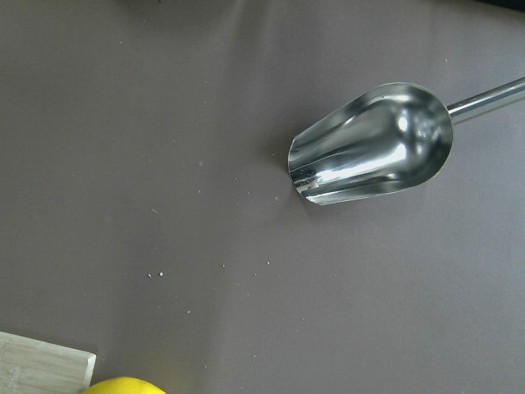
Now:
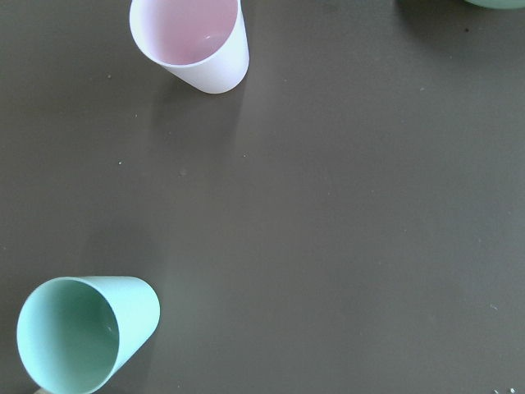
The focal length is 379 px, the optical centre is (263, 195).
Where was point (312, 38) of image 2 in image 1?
out of view
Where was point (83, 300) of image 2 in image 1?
out of view
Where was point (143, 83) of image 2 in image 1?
out of view
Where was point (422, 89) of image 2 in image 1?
[121, 41]
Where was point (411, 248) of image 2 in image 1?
[98, 164]
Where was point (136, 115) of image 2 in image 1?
out of view
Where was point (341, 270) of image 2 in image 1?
[41, 180]
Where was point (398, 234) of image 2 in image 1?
[89, 152]
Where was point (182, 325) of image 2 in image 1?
out of view
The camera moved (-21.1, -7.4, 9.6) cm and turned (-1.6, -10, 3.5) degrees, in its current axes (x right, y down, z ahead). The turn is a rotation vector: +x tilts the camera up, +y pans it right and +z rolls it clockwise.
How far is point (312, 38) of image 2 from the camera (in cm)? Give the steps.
Same point in image 1: out of view, so can't triangulate
Depth by eye ≈ 31.9 cm
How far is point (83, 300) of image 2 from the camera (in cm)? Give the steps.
Same point in image 1: out of view, so can't triangulate
Depth by eye ≈ 30.5 cm
